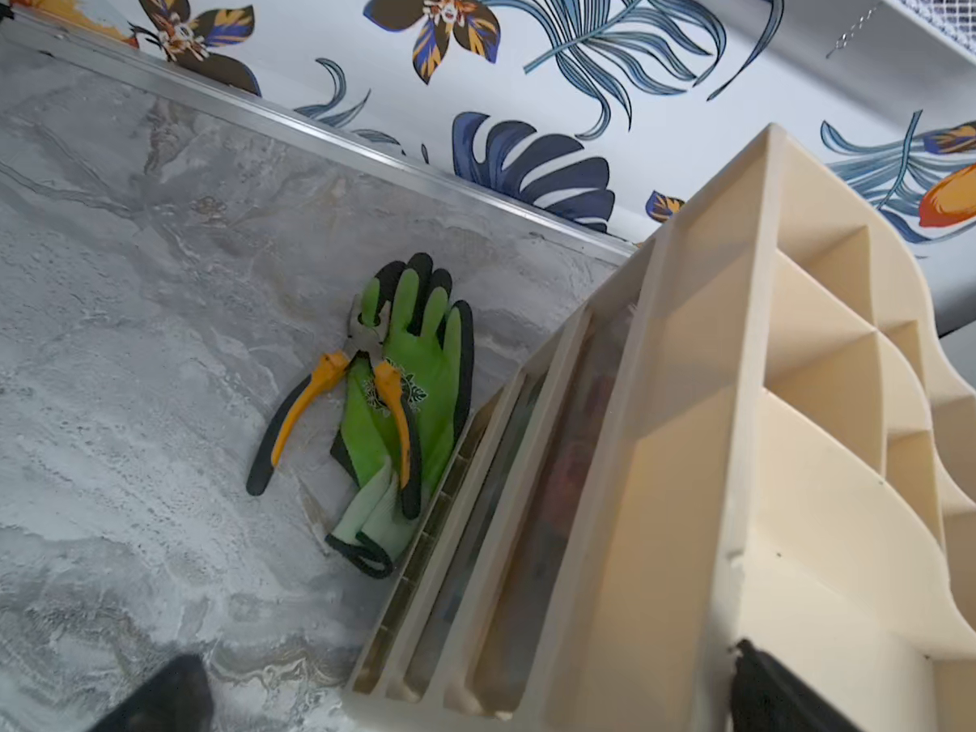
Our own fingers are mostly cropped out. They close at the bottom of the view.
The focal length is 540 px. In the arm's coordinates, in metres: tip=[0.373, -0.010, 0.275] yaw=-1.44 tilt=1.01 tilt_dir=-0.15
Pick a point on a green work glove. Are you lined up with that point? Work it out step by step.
Green work glove: pixel (442, 385)
Where the gripper would land if lowered straight down: (286, 682)
Offset right in the image ≈ 0.084 m
Offset up in the image ≈ 0.189 m
Image right, in the arm's axes = (cos(yaw), sin(yaw)) = (cos(-1.44), sin(-1.44)) = (0.130, -0.991)
Image up, in the arm's axes = (-sin(yaw), cos(yaw)) = (0.991, 0.130)
Move = offset right * image right + offset up * image up = 0.084 * (0.130, -0.991) + 0.189 * (0.991, 0.130) = (0.198, -0.059) m
New position = tip + move = (0.373, -0.010) + (0.198, -0.059) = (0.571, -0.069) m
Length of the move = sqrt(0.198^2 + (-0.059)^2) = 0.207 m
Lined up (within 0.02 m)? 0.207 >= 0.02, so no
